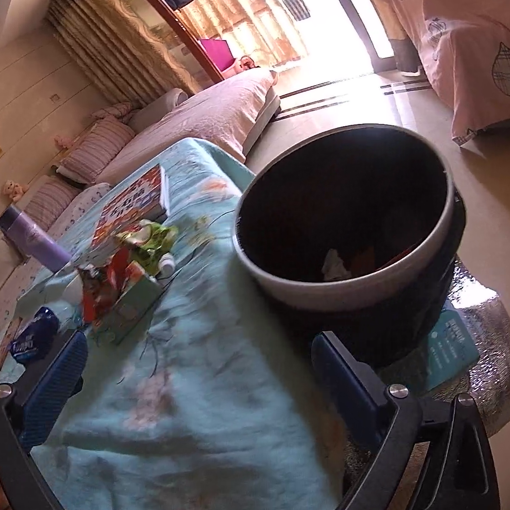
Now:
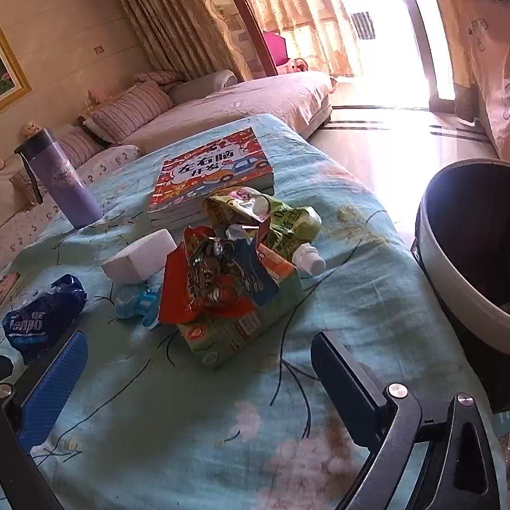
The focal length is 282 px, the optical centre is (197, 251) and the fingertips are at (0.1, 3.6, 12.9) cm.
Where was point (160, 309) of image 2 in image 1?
[84, 314]
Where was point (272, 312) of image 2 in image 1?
[141, 303]
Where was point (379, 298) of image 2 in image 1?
[199, 282]
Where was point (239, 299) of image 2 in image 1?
[111, 298]
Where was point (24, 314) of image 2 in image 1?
[21, 339]
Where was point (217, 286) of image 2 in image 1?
[99, 293]
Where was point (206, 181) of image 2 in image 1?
[123, 220]
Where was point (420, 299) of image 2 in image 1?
[222, 277]
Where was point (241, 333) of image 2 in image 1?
[125, 319]
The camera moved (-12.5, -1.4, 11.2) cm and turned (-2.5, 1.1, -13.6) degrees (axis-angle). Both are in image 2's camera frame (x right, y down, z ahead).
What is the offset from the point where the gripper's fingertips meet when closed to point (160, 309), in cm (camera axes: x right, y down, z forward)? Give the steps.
Match in image 1: (84, 314)
Lens distortion: too large to triangulate
Estimated depth: about 19.3 cm
Right of the camera = (x - centre x) * depth / focal length = (160 - 197) * 19.3 / 282 = -2.5 cm
Down from the camera = (y - centre y) * depth / focal length = (309 - 251) * 19.3 / 282 = 4.0 cm
Offset = (right, down, depth) - fingertips = (-2.5, 4.0, 19.3) - (0.1, 3.6, 12.9) = (-2.6, 0.4, 6.4) cm
Would the fingertips close on that exact spot? no
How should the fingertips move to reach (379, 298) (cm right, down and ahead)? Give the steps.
Match in image 1: (199, 282)
Lens distortion: too large to triangulate
Estimated depth: about 15.2 cm
Right of the camera: about 11.7 cm
Down from the camera: about 3.0 cm
Offset = (right, down, depth) - fingertips = (11.7, 3.0, 15.2) - (0.1, 3.6, 12.9) = (11.6, -0.6, 2.3) cm
Would the fingertips close on that exact spot? no
